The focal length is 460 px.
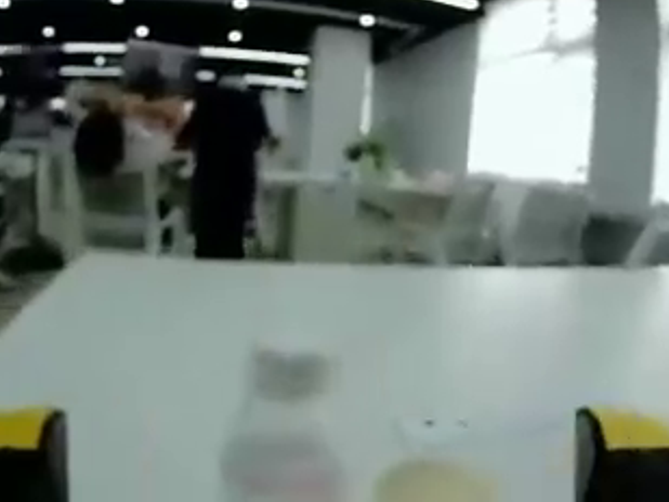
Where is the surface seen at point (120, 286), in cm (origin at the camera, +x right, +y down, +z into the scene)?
(-34.8, 6.2, 69.1)

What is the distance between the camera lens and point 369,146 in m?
3.27

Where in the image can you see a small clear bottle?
(280, 481)

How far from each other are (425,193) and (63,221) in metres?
2.62

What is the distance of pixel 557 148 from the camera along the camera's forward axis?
3267mm

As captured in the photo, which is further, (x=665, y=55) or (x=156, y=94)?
(x=156, y=94)

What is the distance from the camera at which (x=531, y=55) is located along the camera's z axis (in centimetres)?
349.1

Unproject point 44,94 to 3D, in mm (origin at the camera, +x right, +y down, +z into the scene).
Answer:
(-1977, -1043, 2550)

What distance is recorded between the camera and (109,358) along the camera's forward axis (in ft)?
1.51

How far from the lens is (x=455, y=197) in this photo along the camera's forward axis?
8.359 ft

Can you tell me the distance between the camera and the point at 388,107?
6.45m

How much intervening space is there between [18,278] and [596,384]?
11.384ft

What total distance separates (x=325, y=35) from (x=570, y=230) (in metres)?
4.22

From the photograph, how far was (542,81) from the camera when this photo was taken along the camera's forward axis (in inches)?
133.28

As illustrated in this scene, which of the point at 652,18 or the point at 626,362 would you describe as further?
the point at 652,18

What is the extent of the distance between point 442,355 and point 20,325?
0.54 m

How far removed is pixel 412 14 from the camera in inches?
197.19

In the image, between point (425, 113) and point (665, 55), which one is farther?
point (425, 113)
